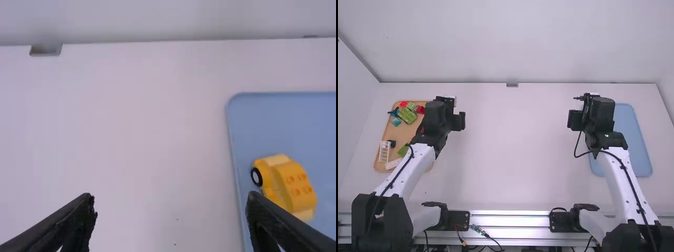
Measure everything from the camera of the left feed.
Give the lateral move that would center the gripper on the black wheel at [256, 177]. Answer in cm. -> 13.0 cm to the right.
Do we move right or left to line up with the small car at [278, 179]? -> Right.
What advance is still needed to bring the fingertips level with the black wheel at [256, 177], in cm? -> 17.4 cm.
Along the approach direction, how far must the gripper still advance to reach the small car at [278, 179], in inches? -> 5.8 in.
